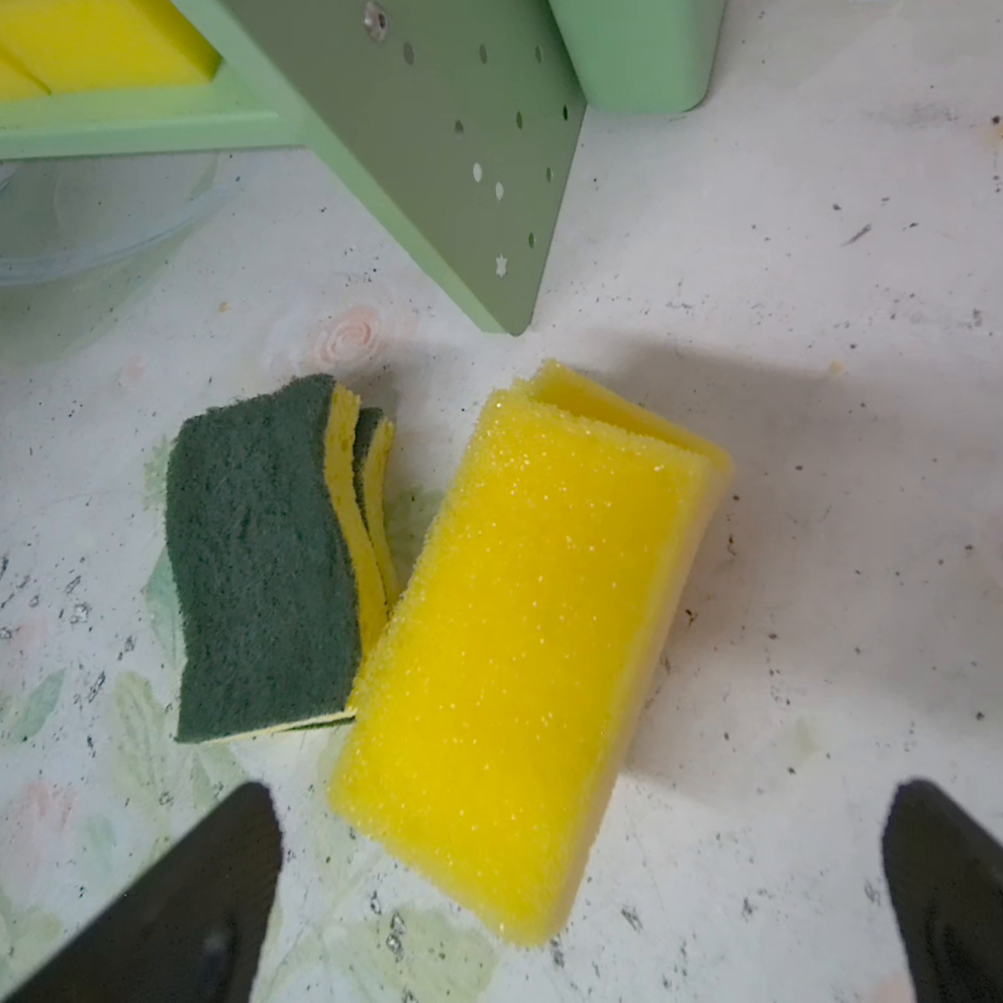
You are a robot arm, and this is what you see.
**When the green sponge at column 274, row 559 is dragged toward the photo's centre, which side of it leads, left or right?**
right

**To drag the green sponge toward the middle of the image, which side of it do you hold, right or left?**
right

